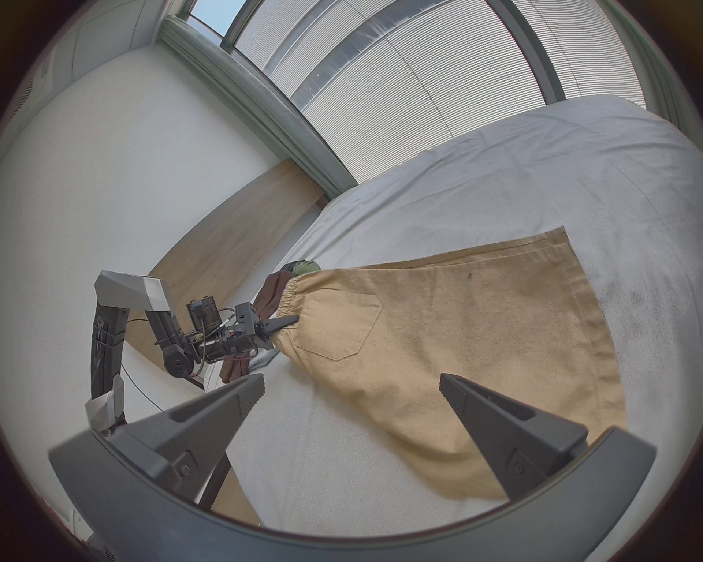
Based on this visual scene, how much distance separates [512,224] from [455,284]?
0.483 feet

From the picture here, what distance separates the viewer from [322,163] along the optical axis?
1.184 metres

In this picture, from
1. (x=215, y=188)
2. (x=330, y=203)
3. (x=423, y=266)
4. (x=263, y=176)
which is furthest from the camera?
(x=330, y=203)

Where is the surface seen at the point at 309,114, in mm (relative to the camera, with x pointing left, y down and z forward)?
(285, -1154, 1034)

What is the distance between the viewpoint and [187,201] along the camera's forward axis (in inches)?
31.45

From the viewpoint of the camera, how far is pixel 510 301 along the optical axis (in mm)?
171

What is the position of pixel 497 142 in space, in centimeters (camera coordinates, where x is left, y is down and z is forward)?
(-48.4, -45.4, 43.4)

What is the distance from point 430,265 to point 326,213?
1.020 metres

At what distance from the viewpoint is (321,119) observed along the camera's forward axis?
103.7cm

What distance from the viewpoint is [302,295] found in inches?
14.57

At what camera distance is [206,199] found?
2.873 ft

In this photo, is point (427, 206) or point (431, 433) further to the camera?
point (427, 206)

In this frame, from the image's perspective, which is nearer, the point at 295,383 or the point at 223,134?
the point at 295,383

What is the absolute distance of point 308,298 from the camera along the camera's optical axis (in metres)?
0.359

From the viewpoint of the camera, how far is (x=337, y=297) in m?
0.334

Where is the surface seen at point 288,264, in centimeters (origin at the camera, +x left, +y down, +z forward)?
(23.0, -6.2, 68.1)

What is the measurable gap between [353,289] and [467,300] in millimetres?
183

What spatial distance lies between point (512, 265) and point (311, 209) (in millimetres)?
1331

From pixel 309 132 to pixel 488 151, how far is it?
1.108m

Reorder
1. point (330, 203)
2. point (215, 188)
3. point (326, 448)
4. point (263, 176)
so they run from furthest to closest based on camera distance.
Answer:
point (330, 203) → point (263, 176) → point (215, 188) → point (326, 448)

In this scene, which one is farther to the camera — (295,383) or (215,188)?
(215,188)

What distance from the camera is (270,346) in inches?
13.01

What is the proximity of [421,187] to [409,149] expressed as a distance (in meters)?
0.715
